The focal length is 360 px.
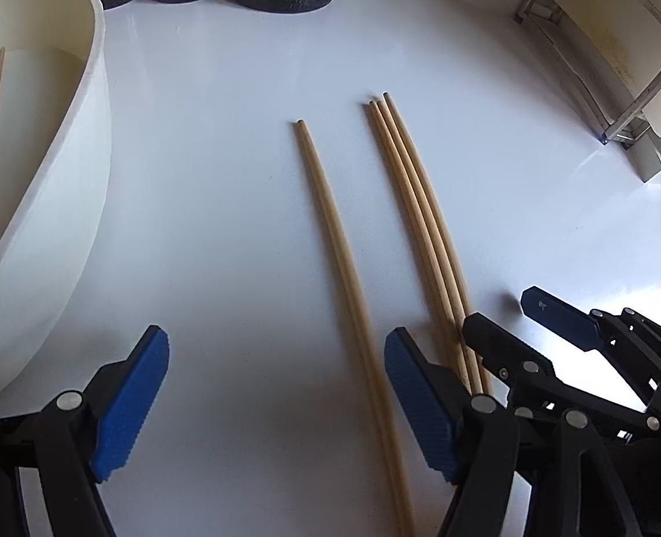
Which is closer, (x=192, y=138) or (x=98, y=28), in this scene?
(x=98, y=28)

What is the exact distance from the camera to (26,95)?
0.14 metres

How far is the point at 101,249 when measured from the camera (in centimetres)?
14.8

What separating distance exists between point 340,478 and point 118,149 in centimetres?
20.9

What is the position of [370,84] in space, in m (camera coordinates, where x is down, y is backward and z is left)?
(-0.128, -0.225, -0.032)

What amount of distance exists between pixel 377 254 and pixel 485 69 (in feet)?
0.77

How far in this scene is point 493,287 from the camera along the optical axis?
19.3 centimetres

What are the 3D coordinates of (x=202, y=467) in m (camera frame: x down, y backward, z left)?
(0.089, -0.129, 0.052)

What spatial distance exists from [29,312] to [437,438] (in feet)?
0.44

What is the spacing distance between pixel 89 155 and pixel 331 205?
0.392 feet

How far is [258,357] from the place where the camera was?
0.15 m

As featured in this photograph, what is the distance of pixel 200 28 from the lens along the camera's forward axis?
0.21 m

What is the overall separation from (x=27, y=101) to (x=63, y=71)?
0.03 metres

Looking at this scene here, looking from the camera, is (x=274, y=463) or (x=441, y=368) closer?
(x=441, y=368)

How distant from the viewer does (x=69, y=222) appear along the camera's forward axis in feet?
0.33

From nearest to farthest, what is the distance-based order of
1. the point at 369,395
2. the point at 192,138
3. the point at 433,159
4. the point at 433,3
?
the point at 369,395 < the point at 192,138 < the point at 433,159 < the point at 433,3

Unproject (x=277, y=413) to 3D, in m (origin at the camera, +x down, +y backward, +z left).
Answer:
(0.064, -0.146, 0.022)

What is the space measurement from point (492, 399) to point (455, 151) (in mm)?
184

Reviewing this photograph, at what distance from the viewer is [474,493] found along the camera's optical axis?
55mm

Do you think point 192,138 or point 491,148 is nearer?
point 192,138

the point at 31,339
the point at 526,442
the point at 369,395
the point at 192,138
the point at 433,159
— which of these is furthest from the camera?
the point at 433,159

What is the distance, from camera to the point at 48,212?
0.266 ft

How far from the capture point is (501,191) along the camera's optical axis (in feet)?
0.72
